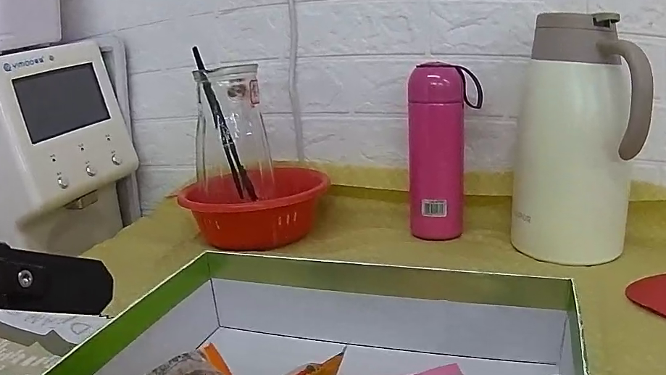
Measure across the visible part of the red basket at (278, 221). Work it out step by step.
True size ~ 14.3 cm
Opposite edges: (196, 222), (318, 198)
Size in pixels = sqrt((318 - 196)**2 + (222 - 198)**2) = 124 px
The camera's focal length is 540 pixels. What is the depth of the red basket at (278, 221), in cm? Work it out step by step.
Distance = focal length * true size / size in pixels = 540 * 14.3 / 124 = 62.3 cm
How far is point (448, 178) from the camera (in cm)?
60.5
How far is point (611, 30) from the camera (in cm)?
47.6
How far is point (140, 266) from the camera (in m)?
0.57
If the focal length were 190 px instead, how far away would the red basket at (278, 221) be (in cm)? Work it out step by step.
Distance = focal length * true size / size in pixels = 190 * 14.3 / 124 = 21.9 cm
